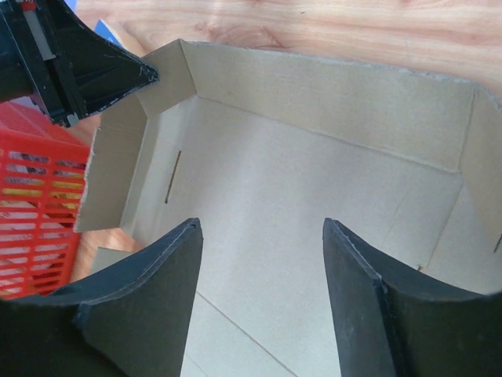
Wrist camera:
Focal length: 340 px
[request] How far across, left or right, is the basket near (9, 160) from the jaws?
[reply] left 27.4 cm
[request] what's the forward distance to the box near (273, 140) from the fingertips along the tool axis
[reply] about 13.0 cm
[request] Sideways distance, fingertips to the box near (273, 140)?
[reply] right 1.5 cm
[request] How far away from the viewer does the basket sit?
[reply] about 37.0 cm
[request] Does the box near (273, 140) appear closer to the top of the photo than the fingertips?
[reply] yes
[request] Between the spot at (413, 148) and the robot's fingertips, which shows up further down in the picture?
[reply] the robot's fingertips
